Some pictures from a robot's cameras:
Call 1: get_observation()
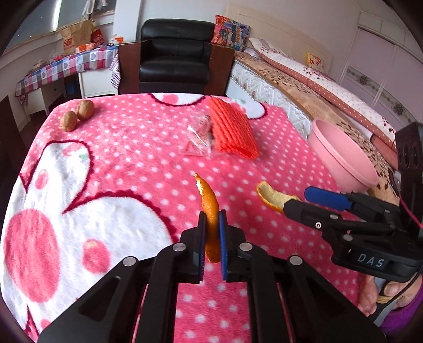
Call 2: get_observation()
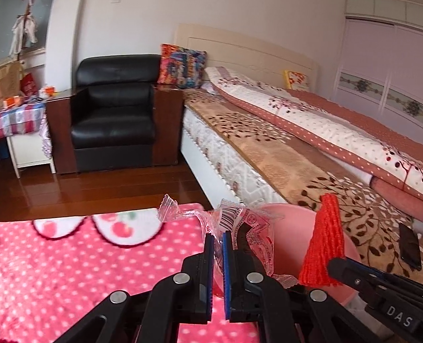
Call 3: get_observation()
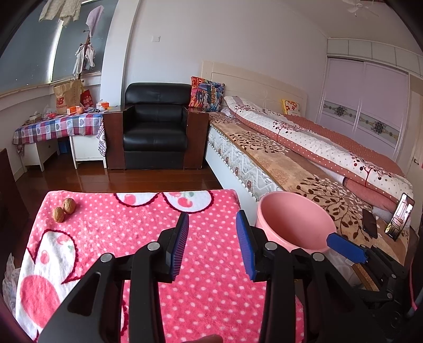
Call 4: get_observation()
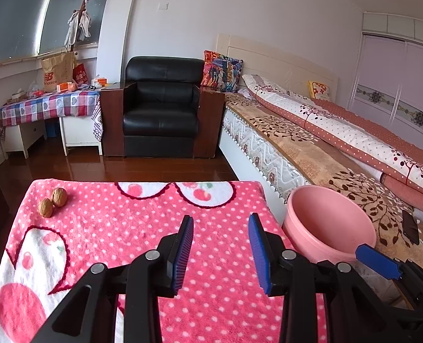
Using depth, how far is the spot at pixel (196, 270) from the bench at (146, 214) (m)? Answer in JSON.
{"result_m": 0.131}
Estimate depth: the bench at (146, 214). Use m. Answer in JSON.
{"result_m": 0.308}
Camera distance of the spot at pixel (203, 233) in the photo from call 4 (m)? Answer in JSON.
{"result_m": 0.298}
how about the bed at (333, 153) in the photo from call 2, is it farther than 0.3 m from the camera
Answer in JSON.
{"result": true}
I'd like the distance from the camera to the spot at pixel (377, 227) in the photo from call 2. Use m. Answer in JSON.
{"result_m": 0.340}
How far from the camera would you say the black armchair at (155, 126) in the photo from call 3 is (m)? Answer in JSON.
{"result_m": 1.415}
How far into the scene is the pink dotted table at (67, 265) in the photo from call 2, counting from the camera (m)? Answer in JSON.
{"result_m": 0.212}
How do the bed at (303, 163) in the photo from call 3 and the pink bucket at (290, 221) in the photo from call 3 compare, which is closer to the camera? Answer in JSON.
{"result": "pink bucket"}
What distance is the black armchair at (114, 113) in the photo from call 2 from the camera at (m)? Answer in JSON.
{"result_m": 1.265}
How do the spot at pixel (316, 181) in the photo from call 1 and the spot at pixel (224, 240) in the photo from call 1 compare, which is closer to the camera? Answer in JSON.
{"result": "spot at pixel (224, 240) in the photo from call 1"}
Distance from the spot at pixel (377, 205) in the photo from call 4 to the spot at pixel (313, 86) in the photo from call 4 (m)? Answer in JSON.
{"result_m": 2.029}
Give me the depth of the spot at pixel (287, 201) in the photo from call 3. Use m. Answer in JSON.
{"result_m": 0.436}
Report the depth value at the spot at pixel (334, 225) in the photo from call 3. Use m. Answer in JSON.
{"result_m": 0.315}
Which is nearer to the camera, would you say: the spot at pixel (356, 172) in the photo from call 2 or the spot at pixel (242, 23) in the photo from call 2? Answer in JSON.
{"result": "spot at pixel (356, 172) in the photo from call 2"}
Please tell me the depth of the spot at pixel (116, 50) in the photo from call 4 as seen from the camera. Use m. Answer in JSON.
{"result_m": 1.396}
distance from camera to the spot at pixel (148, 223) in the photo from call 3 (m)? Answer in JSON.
{"result_m": 0.305}
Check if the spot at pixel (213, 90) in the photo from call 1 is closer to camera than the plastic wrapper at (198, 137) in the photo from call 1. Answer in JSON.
{"result": false}
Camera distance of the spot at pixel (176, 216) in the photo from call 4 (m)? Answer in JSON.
{"result_m": 0.321}
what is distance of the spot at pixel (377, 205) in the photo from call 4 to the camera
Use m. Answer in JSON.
{"result_m": 0.383}
